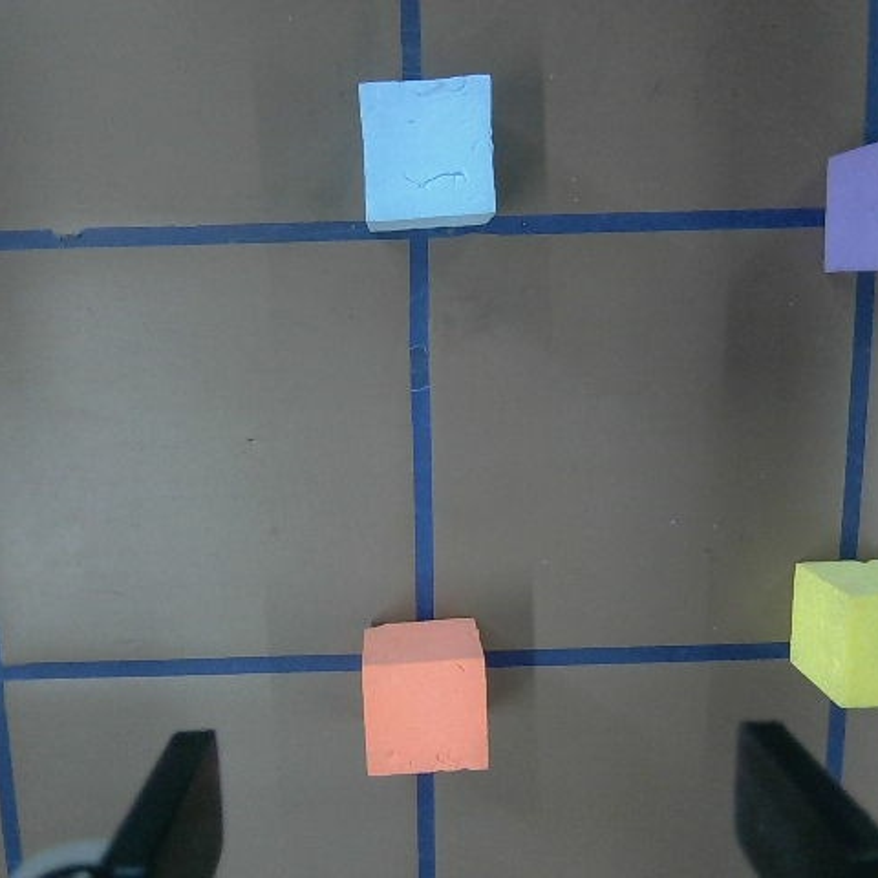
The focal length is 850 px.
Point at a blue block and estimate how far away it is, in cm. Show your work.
Pixel: (428, 127)
Endpoints: (423, 80), (432, 226)
Size in pixels = sqrt((432 - 423)**2 + (226 - 80)**2) = 146 px
True size ~ 6.3 cm
Distance = focal length * true size / size in pixels = 850 * 6.3 / 146 = 36.7 cm
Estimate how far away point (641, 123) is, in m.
0.434
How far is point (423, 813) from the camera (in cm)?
49.5
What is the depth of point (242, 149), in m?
0.435
